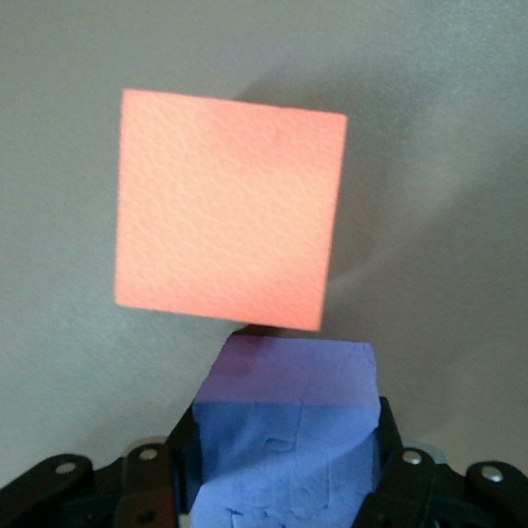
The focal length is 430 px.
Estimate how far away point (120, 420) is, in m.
0.199
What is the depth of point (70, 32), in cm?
16.7
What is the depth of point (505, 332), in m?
0.183
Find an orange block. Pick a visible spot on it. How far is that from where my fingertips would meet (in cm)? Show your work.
Where the fingertips would meet: pixel (291, 429), depth ≈ 16.4 cm
Orange block: pixel (230, 182), depth ≈ 11.5 cm
Ahead = object depth − fingertip depth = 11.5 − 16.4 = -4.9 cm
Right of the fingertips ≈ -1.3 cm
Down from the fingertips ≈ -8.6 cm
Total distance = √(ahead² + right² + down²) = √((-4.9)² + (-1.3)² + (-8.6)²) = 10.0 cm
